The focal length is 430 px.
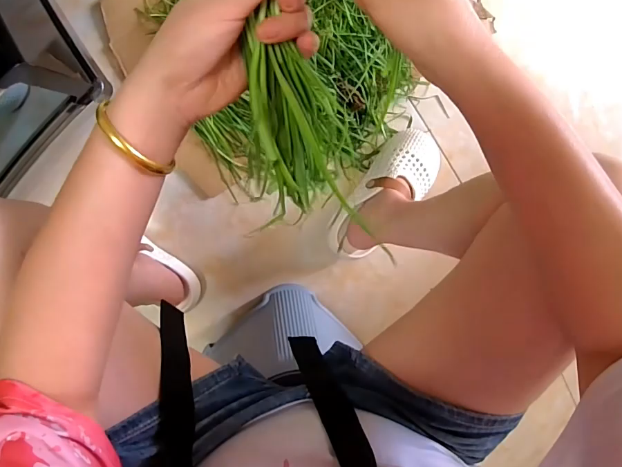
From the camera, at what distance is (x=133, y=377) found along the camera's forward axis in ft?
1.079

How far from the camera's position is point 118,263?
248 mm

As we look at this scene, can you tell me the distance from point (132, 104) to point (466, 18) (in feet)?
0.625

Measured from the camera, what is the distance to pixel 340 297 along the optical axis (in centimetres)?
73.2

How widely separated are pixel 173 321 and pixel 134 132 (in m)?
0.246

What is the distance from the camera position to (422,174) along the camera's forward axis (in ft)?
2.190

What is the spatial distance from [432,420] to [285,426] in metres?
0.138

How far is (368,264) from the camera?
738 millimetres

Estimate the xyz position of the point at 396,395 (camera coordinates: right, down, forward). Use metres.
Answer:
(0.079, 0.155, 0.378)

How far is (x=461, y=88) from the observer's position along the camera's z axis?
20.7 centimetres

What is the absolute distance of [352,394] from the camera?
14.85 inches

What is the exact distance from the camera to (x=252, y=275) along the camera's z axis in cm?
72.5

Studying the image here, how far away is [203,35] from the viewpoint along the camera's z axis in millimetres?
215

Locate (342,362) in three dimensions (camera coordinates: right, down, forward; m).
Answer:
(0.034, 0.147, 0.472)

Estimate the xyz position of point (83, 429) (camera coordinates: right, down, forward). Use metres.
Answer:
(-0.145, 0.117, 0.215)
